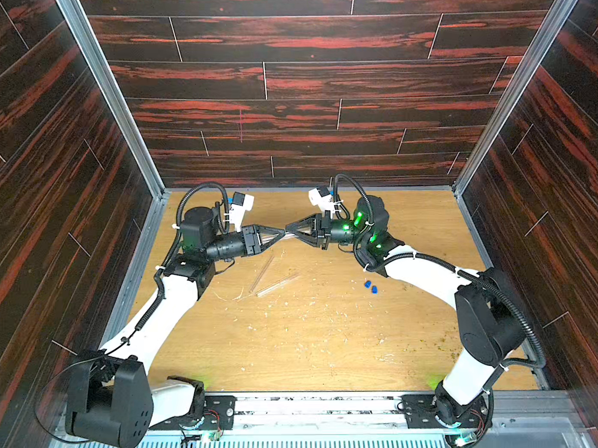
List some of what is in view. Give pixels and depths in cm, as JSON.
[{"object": "clear test tube", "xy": [269, 262], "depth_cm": 101.0}, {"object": "clear test tube", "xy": [294, 278], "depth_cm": 97.8}]
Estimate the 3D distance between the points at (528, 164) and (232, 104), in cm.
86.9
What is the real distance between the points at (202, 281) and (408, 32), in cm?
78.5
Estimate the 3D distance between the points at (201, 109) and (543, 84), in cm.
96.4
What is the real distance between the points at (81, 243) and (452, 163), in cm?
122.4
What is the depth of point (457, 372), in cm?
60.5
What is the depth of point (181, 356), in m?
0.84
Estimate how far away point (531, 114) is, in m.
0.88
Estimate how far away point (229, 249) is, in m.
0.67
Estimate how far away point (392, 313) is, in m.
0.92
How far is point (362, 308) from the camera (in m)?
0.91
